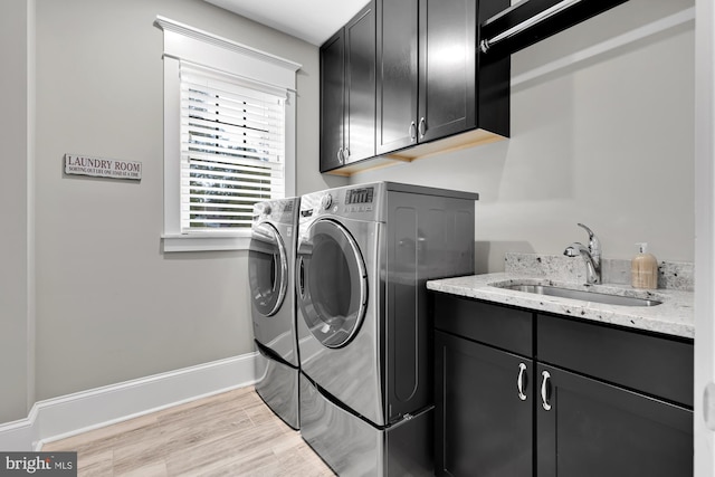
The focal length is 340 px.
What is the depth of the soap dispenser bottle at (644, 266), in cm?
137.6
